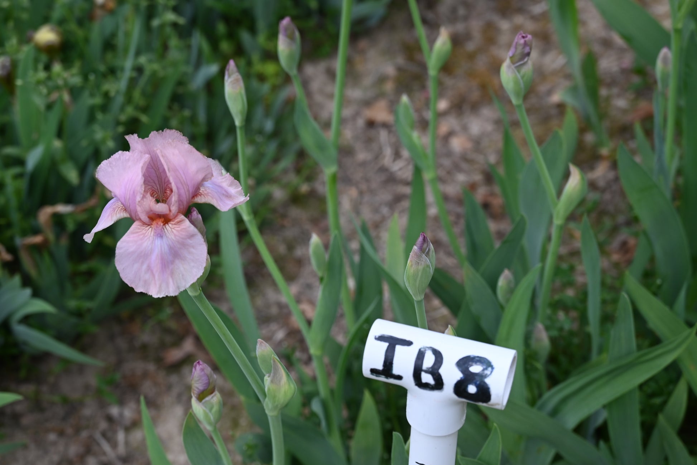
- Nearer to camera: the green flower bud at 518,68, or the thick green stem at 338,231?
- the green flower bud
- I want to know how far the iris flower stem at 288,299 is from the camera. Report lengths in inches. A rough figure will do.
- 25 in
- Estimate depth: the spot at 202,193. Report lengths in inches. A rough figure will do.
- 17 in
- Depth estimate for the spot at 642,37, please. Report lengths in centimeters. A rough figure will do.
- 74 cm
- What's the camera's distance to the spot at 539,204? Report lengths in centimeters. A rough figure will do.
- 66 cm
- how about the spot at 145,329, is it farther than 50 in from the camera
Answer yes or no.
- no
